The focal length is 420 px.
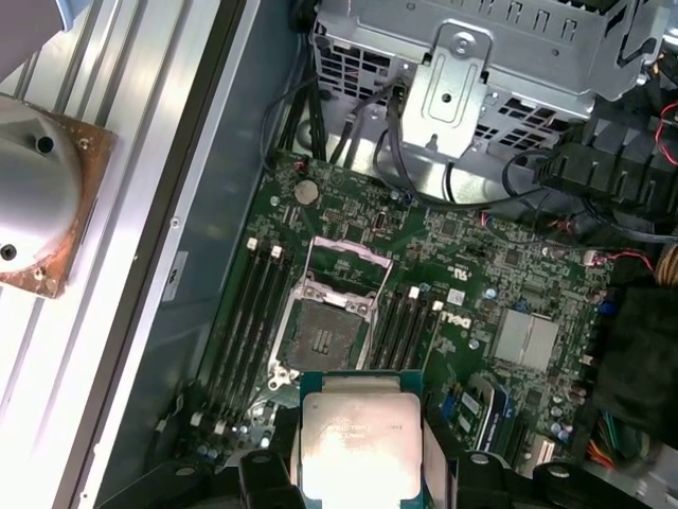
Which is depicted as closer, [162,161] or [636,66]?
[636,66]

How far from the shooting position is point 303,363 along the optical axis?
346 mm

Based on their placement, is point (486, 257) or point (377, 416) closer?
point (377, 416)

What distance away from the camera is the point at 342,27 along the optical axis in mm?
276

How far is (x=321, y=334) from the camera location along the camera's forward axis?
13.67 inches

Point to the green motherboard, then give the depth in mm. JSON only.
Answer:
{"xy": [509, 276], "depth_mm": 351}

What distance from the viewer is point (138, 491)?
0.09 metres

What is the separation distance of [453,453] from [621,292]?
0.29 meters

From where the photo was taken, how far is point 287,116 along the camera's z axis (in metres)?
0.37

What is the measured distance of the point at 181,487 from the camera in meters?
0.10

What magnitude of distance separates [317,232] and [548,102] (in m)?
0.19

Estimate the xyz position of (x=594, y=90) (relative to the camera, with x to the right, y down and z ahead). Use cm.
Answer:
(15.9, -10.4, 25.7)

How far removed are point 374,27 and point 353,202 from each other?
131 millimetres

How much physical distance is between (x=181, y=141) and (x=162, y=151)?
0.644 feet

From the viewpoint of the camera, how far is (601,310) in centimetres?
34.7

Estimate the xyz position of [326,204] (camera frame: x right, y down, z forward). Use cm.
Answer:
(-0.8, -4.6, 35.3)

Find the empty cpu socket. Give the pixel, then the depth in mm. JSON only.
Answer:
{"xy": [323, 334], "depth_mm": 347}

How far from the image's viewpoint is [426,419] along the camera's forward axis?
0.15m

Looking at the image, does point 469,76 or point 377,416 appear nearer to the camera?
point 377,416
